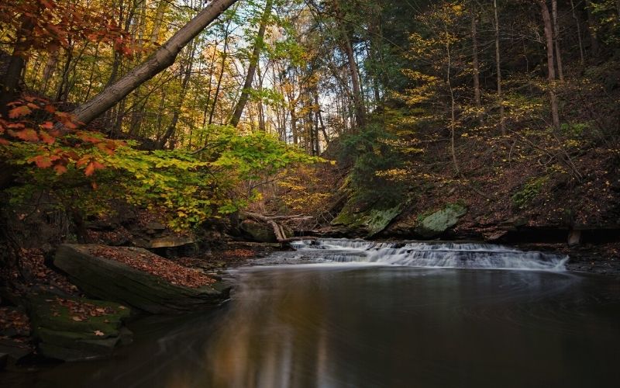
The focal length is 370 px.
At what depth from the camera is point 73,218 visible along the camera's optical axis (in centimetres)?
870

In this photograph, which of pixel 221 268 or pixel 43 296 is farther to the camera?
pixel 221 268

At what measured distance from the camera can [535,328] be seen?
6.06m

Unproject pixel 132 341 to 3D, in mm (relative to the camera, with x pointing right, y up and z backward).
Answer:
(-2614, -2158, -5406)

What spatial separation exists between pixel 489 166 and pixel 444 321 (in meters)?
12.4

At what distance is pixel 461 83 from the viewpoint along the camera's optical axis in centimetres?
2116

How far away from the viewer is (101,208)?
616 centimetres

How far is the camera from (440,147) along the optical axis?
20.2 meters

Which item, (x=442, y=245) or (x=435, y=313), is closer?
(x=435, y=313)

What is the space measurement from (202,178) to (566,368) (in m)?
5.84

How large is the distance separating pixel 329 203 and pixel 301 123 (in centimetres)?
1208

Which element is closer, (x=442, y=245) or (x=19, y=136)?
(x=19, y=136)

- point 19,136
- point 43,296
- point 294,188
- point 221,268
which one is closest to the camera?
point 19,136

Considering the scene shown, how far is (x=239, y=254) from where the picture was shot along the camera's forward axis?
1534 cm

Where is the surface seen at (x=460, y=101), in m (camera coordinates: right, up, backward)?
(8.12, 4.99, -19.83)

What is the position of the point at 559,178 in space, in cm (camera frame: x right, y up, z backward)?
(821, 52, -1209)

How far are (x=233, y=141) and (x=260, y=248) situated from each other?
41.5 feet

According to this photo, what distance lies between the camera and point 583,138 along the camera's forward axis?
12070mm

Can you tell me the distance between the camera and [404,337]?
581 cm

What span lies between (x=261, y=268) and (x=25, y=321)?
26.6 feet

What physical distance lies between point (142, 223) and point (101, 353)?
763 centimetres

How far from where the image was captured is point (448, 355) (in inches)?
195

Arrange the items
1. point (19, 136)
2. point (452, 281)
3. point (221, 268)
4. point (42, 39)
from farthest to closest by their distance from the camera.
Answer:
point (221, 268) > point (452, 281) > point (42, 39) > point (19, 136)
